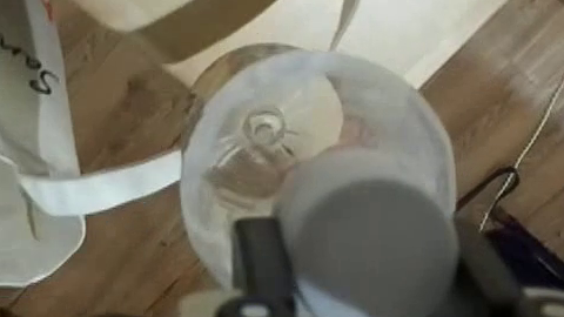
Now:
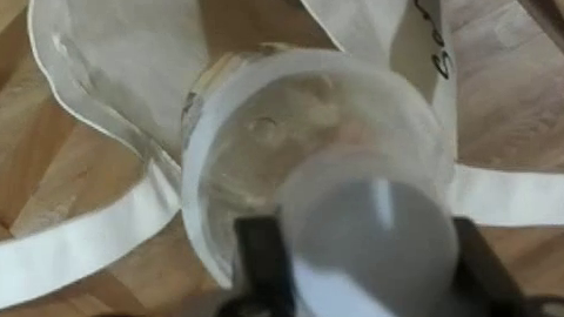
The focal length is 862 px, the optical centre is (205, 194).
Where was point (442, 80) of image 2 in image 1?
[44, 97]
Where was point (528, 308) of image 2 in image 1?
on the gripper
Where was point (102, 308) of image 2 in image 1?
out of view
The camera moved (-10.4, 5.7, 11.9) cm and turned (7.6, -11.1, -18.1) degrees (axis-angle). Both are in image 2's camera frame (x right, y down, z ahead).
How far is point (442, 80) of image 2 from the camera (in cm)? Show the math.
In image 1: (44, 97)
Lens distortion: small
Corrected for the turn = (44, 97) rotated by (-7.6, 11.1, 18.1) degrees = (230, 193)
Disparity in x = 230 - 442 = -212 px
Pixels from centre = 230 - 205 = 25 px
Depth = (focal length * move right - pixels from centre * move ahead) / disparity = (862 * (-10.4) - 25 * 11.9) / (-212) = (-8964.8 - 297.5) / (-212) = -9262.3 / (-212) = 43.7 cm
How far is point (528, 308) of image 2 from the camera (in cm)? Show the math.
In image 1: it moves with the camera, so can't triangulate
Depth by eye ~ 13.0 cm
